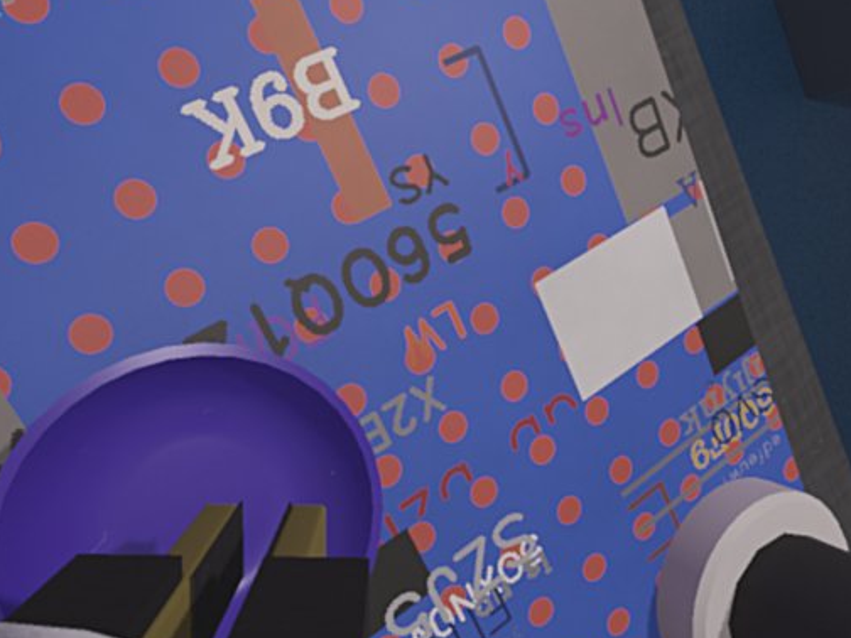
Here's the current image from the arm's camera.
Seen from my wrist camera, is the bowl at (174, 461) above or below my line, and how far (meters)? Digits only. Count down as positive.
-0.008

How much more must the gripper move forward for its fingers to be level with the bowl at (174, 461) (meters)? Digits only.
0.030

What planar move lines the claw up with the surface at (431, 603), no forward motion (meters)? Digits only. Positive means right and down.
[0.042, 0.052]

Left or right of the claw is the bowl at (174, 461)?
left

